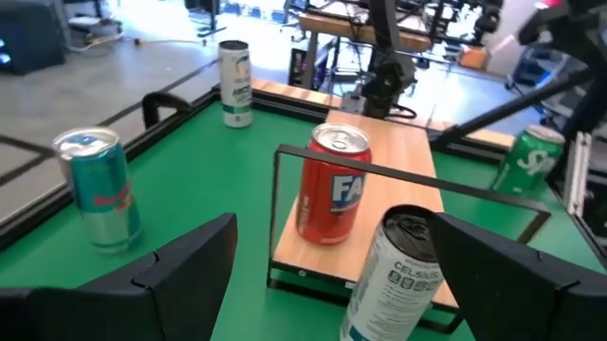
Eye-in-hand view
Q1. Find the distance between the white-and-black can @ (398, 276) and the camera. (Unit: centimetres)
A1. About 20.4 cm.

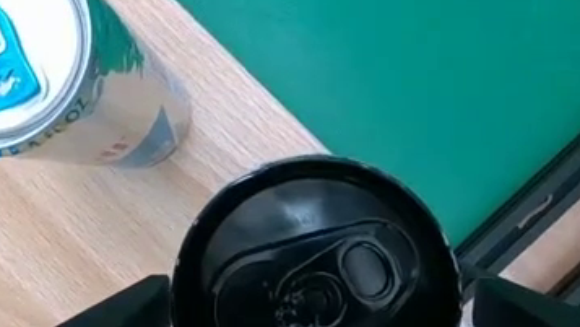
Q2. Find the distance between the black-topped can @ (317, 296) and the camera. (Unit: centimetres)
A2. About 10.1 cm.

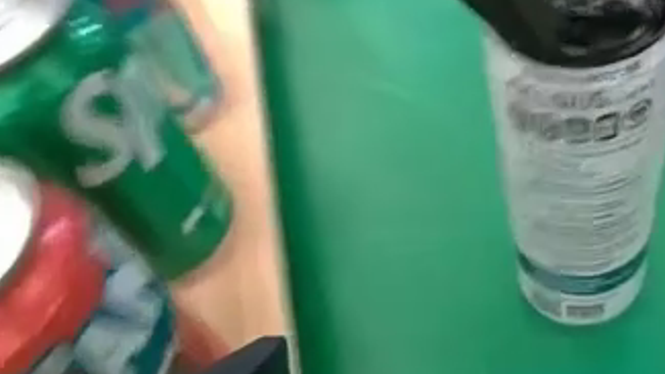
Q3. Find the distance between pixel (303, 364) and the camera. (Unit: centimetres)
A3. About 32.0 cm.

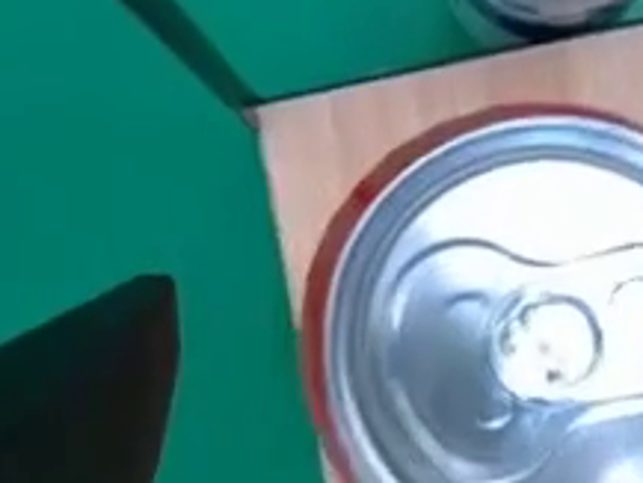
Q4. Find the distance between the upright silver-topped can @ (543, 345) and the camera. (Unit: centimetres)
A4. About 11.1 cm.

